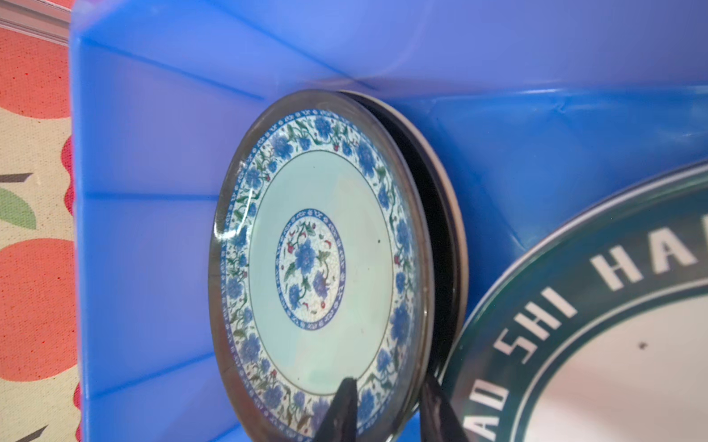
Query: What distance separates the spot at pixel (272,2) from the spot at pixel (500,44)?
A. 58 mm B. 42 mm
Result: A
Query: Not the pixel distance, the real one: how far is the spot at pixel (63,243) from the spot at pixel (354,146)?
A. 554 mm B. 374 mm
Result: A
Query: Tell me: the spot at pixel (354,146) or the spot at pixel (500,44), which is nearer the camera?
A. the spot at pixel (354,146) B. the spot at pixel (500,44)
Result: B
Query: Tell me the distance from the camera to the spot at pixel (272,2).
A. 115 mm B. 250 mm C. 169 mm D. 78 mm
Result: D
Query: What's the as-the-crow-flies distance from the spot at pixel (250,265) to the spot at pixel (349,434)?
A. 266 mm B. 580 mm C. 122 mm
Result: C
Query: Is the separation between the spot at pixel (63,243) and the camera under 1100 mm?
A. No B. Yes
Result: B
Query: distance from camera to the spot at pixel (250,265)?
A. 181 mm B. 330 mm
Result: A
